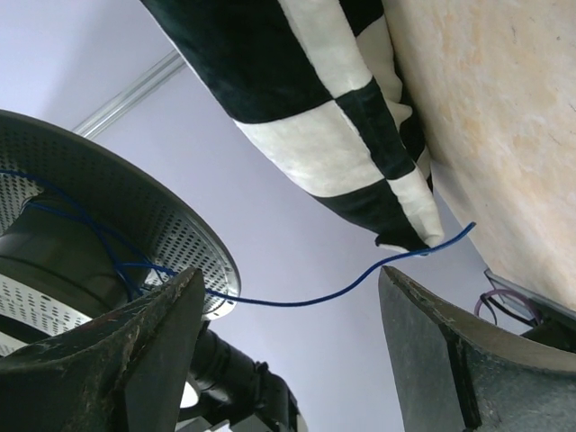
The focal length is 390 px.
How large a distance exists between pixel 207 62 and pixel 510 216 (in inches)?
13.58

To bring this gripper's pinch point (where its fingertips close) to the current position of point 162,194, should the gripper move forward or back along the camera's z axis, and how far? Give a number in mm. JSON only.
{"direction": "forward", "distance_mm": 43}

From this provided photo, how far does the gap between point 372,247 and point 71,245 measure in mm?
653

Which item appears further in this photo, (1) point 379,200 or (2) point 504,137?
(1) point 379,200

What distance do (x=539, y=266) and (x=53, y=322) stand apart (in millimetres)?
443

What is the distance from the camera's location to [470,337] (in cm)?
8.0

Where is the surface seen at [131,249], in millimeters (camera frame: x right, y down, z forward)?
(-90, 19, 227)

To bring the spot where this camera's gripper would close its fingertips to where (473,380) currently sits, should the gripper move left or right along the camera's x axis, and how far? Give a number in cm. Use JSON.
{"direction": "right", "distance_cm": 3.3}

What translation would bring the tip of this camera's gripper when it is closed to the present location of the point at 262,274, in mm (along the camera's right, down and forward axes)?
(-56, 103, 693)

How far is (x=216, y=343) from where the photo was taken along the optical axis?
1.321 ft

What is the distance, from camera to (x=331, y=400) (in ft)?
2.638

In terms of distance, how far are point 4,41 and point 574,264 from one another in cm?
84.4

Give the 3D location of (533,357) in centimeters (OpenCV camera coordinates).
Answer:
(4.3, 2.5, 6.6)

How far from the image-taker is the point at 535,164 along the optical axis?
276 millimetres

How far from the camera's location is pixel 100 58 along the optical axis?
784 mm

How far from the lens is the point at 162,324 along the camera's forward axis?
4.05 inches

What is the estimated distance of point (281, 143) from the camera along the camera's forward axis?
17.76 inches

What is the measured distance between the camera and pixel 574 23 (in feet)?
0.533

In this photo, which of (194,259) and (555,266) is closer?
(194,259)

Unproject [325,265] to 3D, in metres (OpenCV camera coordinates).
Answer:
(0.078, 0.102, 0.810)

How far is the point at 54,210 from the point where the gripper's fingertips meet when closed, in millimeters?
145

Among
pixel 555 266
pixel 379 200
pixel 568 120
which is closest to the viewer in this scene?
pixel 568 120

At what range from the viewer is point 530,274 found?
453 millimetres

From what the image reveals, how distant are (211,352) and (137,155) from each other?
2.140 feet

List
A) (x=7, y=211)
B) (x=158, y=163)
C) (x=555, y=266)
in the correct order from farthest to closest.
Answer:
(x=158, y=163), (x=555, y=266), (x=7, y=211)

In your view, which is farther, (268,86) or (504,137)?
(268,86)

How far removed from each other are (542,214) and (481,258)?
46.0 cm
